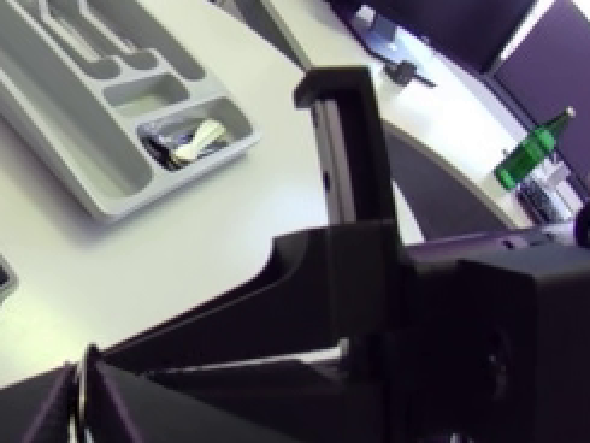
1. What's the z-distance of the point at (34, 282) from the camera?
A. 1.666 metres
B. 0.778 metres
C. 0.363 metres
C. 0.363 metres
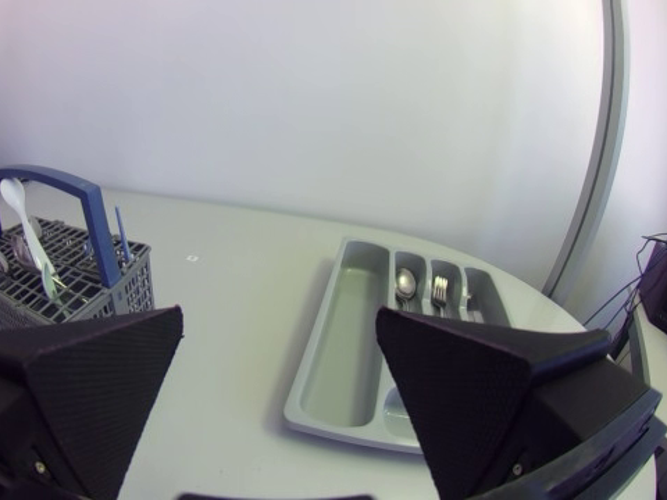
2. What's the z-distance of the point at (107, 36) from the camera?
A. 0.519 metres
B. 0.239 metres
A. 0.519 metres
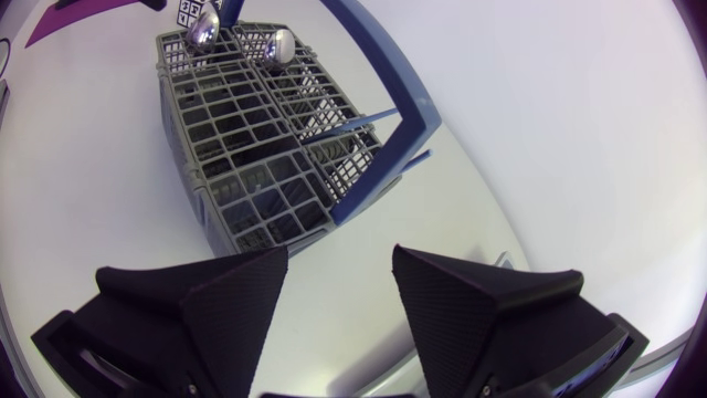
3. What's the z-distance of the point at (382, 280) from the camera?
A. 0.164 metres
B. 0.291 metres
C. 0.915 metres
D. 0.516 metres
B. 0.291 metres
